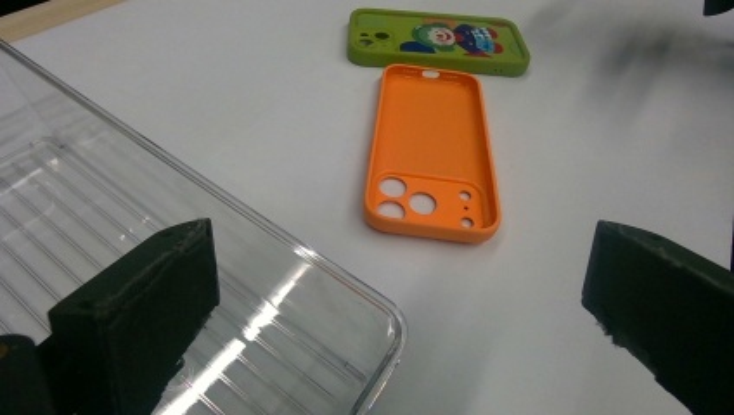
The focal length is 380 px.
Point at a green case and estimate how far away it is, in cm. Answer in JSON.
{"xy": [470, 44], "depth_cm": 32.0}
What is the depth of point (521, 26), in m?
0.367
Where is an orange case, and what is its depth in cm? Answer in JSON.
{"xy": [431, 197], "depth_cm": 22.5}
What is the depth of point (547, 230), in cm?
22.1
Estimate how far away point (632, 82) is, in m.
0.323
